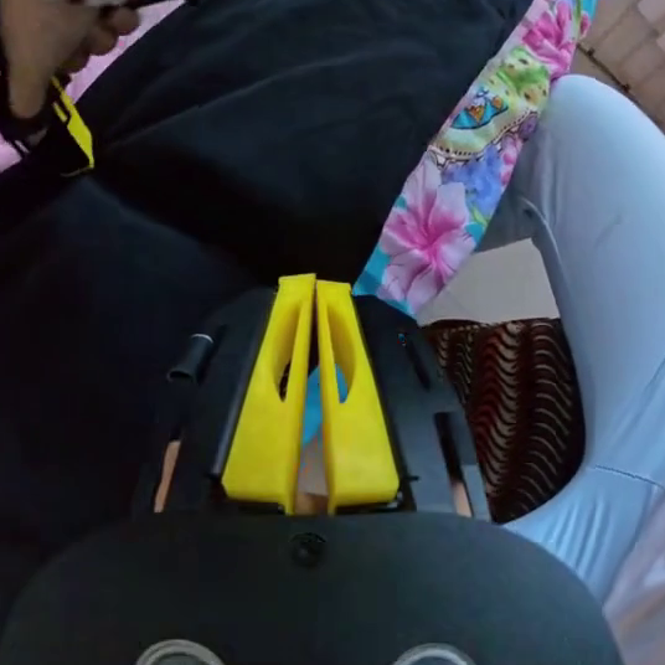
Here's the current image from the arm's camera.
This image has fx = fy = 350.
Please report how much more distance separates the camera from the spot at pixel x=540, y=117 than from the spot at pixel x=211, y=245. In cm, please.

10.7 centimeters

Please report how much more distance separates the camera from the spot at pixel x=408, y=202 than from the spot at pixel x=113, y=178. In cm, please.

5.7 centimeters

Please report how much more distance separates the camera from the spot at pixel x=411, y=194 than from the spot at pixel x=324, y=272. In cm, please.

4.7 centimeters

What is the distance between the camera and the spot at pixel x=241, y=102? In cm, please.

22.0 centimeters

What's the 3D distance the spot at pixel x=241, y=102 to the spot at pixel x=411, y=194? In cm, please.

15.9 centimeters

